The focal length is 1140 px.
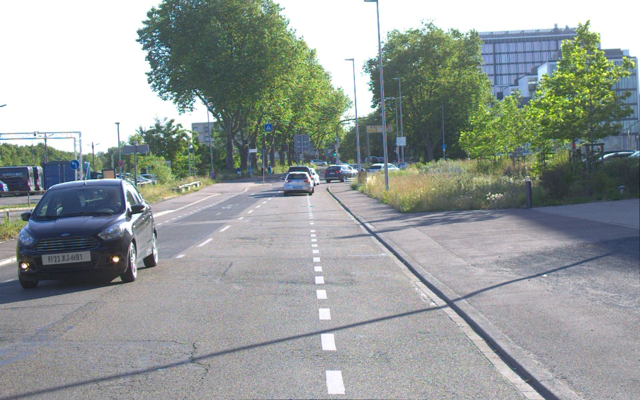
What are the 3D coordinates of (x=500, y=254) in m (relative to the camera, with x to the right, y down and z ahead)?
(2.98, 0.94, 18.65)

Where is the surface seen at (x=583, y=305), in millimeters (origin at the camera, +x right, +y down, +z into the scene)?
(2722, 1112, 11698)

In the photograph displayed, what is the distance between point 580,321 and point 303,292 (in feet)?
13.5

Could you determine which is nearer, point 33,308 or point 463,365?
point 463,365

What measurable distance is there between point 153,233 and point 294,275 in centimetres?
296

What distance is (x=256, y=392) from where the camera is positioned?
7.86m

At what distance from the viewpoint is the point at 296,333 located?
1053 cm

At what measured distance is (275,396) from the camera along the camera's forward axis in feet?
25.1

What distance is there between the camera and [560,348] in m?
9.51

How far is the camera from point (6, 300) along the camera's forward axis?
14.0 metres

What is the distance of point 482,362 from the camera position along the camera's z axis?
9316mm

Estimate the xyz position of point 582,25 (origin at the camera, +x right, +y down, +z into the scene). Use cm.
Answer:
(959, -614, 4145)

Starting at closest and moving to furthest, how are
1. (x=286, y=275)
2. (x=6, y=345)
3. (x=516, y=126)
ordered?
(x=6, y=345)
(x=286, y=275)
(x=516, y=126)

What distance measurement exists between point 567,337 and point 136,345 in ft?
12.3

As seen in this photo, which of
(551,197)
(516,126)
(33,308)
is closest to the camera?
(33,308)

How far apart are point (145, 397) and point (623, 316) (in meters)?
5.07

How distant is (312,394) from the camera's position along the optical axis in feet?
25.6

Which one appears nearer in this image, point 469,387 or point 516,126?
point 469,387

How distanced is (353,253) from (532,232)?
4.54 m

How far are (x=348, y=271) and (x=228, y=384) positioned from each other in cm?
837

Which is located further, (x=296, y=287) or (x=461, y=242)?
(x=461, y=242)

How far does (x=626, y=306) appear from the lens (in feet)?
37.4

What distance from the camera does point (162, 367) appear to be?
28.9 ft
